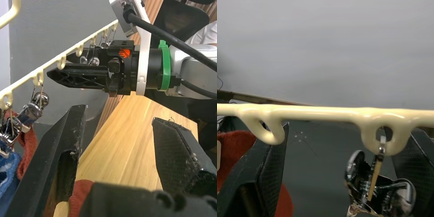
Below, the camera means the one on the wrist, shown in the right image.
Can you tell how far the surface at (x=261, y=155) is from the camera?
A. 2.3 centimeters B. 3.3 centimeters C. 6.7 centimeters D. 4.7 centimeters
C

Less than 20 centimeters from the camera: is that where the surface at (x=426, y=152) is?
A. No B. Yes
B

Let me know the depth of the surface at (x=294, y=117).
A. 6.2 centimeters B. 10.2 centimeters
A

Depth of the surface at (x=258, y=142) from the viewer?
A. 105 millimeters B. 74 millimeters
B

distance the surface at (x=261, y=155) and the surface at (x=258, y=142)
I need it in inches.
0.3 inches.

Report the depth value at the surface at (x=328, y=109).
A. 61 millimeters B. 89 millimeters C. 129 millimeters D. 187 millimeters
A

